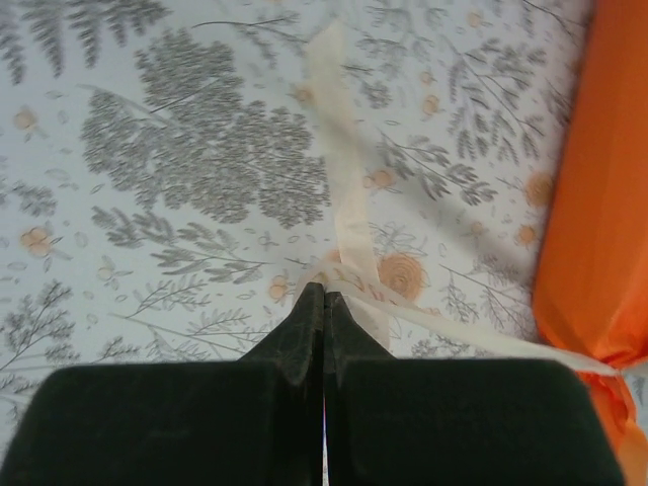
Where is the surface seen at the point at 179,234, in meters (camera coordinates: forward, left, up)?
(0.248, 0.088, 0.006)

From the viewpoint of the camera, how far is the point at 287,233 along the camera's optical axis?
0.876 feet

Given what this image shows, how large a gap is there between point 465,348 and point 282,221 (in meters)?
0.19

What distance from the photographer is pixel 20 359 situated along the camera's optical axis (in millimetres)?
235

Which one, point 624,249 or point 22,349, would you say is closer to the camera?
point 22,349

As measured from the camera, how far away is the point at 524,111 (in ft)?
0.99

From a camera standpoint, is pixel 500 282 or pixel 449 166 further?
pixel 500 282

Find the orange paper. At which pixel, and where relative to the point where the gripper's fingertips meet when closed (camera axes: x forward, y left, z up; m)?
(597, 203), offset (0.123, -0.192, 0.047)

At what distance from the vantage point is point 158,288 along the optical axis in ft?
0.82

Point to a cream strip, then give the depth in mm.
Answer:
(349, 228), 279 mm

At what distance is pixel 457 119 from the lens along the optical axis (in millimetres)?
287

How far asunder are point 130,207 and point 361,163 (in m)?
0.15

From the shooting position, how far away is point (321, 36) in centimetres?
25.1

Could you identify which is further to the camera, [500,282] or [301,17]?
[500,282]

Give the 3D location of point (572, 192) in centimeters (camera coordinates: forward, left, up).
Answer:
(29.2, -18.8, 3.8)

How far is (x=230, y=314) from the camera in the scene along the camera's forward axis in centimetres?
26.6

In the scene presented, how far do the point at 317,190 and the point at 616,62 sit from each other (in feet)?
0.72

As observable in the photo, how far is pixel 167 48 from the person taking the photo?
0.23 m

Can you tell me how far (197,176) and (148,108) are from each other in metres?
0.05
